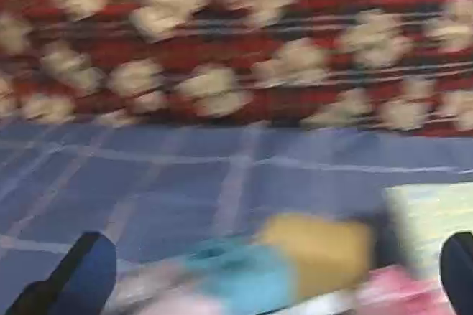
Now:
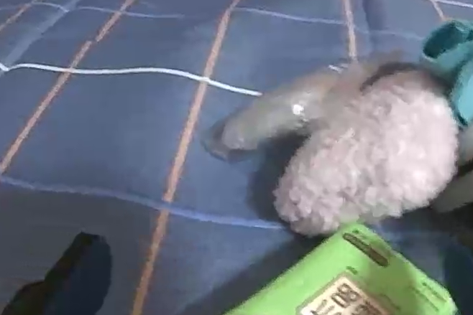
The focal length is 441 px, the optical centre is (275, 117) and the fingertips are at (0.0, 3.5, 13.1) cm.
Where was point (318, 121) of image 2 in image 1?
[146, 302]
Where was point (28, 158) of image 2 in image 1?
out of view
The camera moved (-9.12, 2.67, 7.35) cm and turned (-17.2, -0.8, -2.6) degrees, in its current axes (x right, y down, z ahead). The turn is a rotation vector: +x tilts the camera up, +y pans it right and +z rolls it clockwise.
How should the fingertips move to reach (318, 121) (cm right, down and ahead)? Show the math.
Match in image 1: (146, 302)
Lens distortion: too large to triangulate
Depth ≈ 17.4 cm
Right of the camera = (x − centre x) × depth ÷ focal length = (318 − 275) × 17.4 ÷ 441 = 1.7 cm
Down from the camera = (y − centre y) × depth ÷ focal length = (121 − 117) × 17.4 ÷ 441 = 0.2 cm
Offset = (right, down, depth) − fingertips = (1.7, 0.2, 17.4) − (0.0, 3.5, 13.1) = (1.7, -3.3, 4.3) cm
Between the fingers? no
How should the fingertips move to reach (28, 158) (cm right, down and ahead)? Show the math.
Match in image 1: out of view, so can't triangulate
Depth ≈ 19.0 cm
Right of the camera ≈ -12.1 cm
Down from the camera ≈ 2.0 cm
Offset = (right, down, depth) − fingertips = (-12.1, 2.0, 19.0) − (0.0, 3.5, 13.1) = (-12.1, -1.5, 5.9) cm
Between the fingers? no
